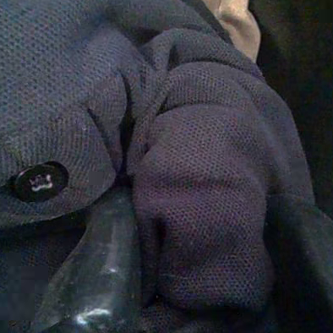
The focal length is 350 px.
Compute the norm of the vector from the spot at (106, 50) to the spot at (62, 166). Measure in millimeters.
About 28 millimeters.
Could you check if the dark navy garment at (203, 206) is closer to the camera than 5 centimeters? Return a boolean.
false
